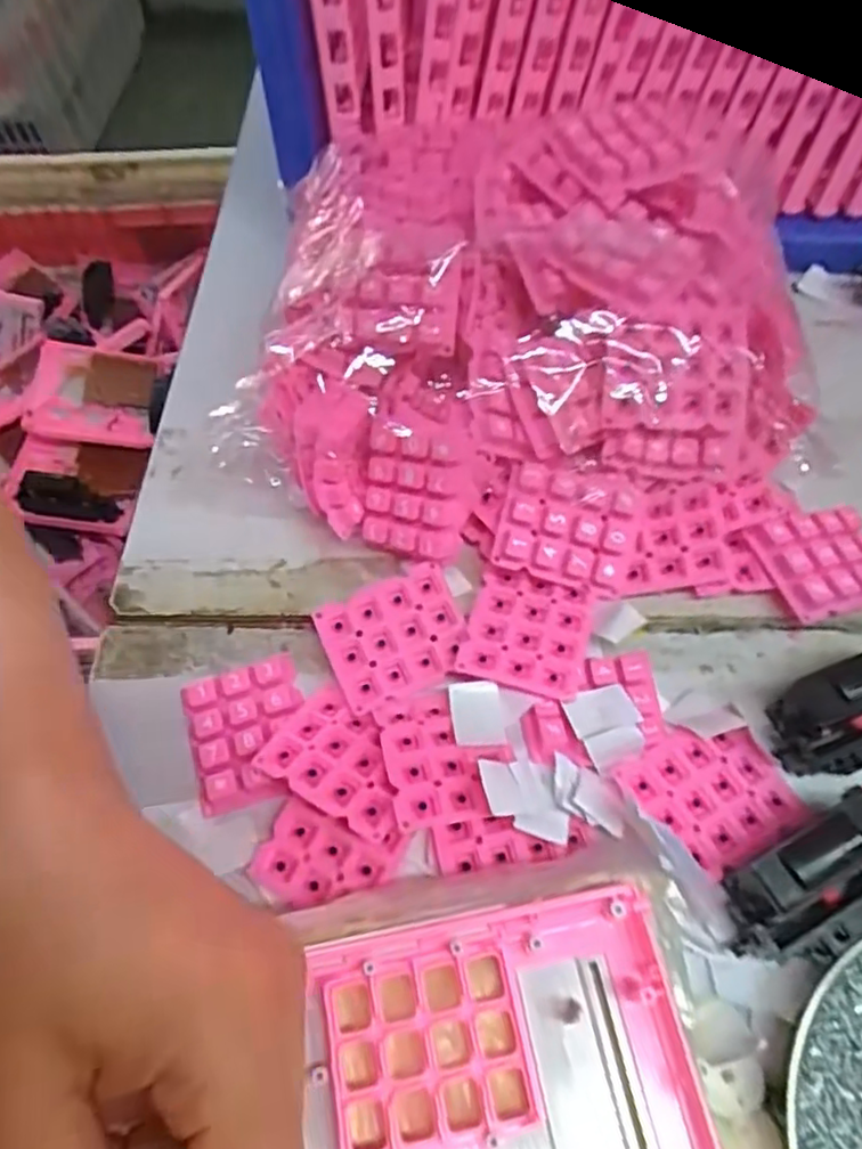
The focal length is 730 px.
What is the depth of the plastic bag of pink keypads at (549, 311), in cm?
33.5
